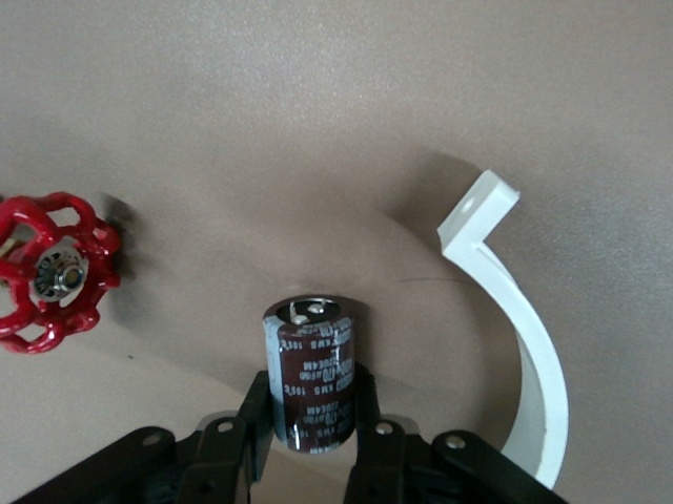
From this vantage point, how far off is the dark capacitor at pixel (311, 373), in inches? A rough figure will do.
5 in
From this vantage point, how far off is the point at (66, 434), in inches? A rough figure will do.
7 in
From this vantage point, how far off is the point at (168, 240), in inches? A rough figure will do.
6 in
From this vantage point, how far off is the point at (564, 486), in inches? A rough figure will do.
6 in
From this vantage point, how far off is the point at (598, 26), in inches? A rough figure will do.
4 in
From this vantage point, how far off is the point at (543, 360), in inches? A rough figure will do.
5 in
